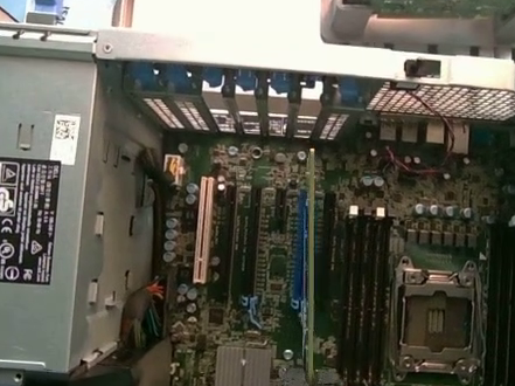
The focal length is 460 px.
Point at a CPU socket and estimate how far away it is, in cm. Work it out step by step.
Position in the image: (438, 335)
Opposite edges: (434, 372), (440, 271)
Size in pixels = sqrt((440 - 434)^2 + (372 - 271)^2) = 101 px
Physical size ≈ 8.3 cm
Distance = focal length * physical size / size in pixels = 460 * 8.3 / 101 = 37.8 cm
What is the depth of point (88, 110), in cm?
24.2
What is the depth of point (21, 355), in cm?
23.2
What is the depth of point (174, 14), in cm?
41.3
